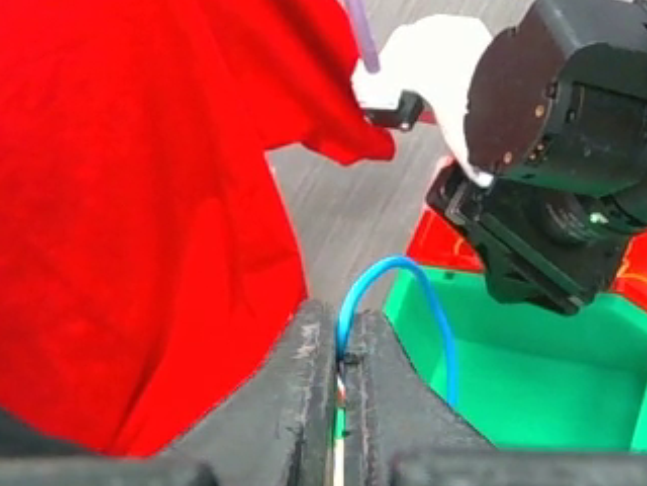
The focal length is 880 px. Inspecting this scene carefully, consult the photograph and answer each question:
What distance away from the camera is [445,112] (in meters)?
0.38

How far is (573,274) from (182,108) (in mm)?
251

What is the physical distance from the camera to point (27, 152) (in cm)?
50.0

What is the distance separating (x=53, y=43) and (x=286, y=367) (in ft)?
1.34

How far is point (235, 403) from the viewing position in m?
0.10

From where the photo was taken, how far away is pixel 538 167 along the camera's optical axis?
0.30m

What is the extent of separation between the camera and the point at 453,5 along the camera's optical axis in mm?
805

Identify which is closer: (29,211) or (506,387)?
(29,211)

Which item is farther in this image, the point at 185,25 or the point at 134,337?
the point at 134,337

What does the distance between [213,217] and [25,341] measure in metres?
0.14

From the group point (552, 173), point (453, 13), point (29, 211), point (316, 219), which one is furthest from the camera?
point (453, 13)

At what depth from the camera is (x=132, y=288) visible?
23.14 inches

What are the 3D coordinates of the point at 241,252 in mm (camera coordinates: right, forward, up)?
(-54, 587, -6)

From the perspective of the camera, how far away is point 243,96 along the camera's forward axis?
1.799 feet

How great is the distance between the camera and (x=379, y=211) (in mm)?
699

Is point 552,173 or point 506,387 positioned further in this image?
point 506,387

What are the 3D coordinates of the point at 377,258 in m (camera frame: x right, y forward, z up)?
(0.041, 0.672, -0.011)

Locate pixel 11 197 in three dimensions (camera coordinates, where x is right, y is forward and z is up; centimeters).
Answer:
(-18.1, 51.0, 2.7)

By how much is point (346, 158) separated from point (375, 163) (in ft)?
0.37

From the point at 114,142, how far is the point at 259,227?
0.353 feet

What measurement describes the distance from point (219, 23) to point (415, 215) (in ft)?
0.78

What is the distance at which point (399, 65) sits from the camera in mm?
397

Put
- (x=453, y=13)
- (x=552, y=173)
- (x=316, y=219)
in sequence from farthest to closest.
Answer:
(x=453, y=13) > (x=316, y=219) > (x=552, y=173)
